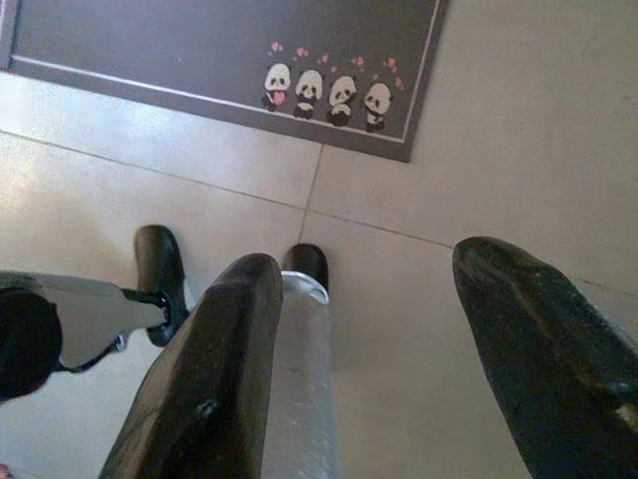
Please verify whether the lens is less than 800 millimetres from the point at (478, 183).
Yes.

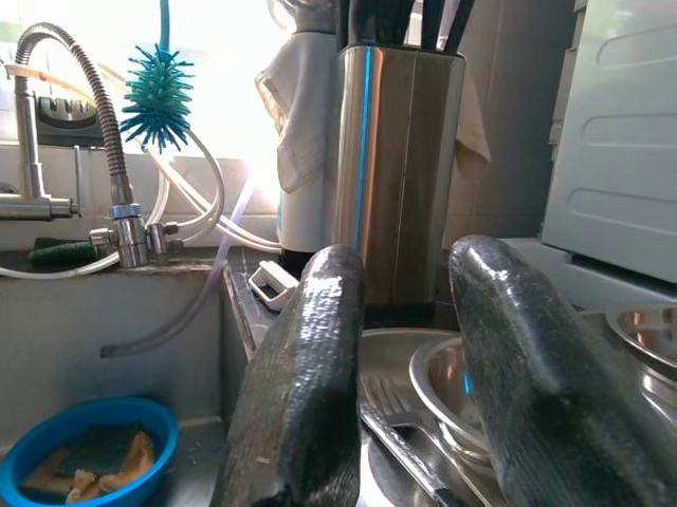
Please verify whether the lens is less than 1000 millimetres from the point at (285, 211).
Yes.

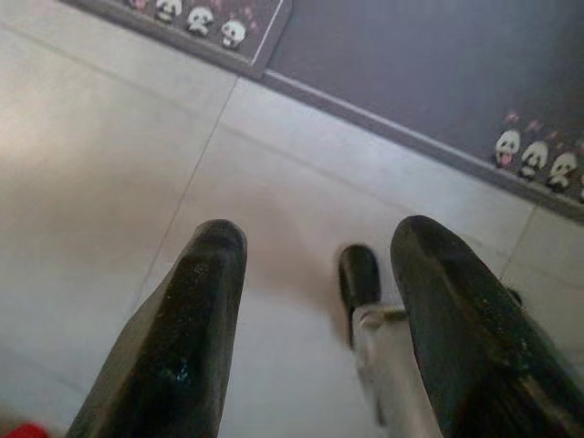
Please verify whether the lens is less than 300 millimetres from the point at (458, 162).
No.

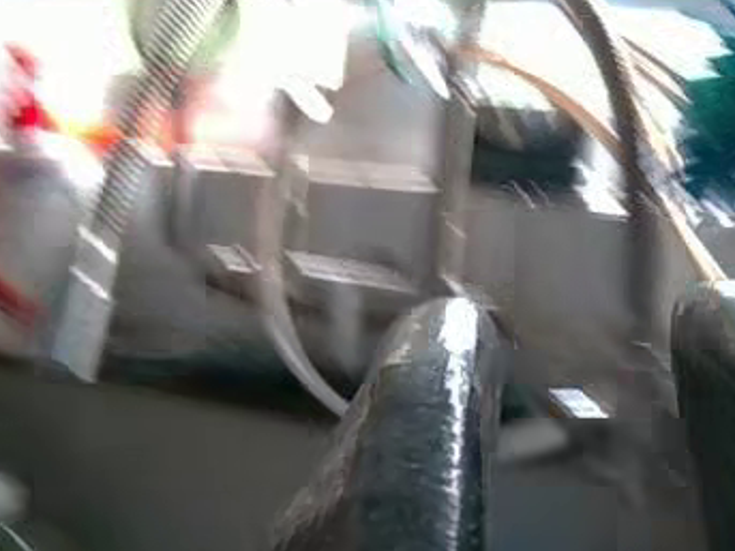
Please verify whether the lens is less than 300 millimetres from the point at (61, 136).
No.

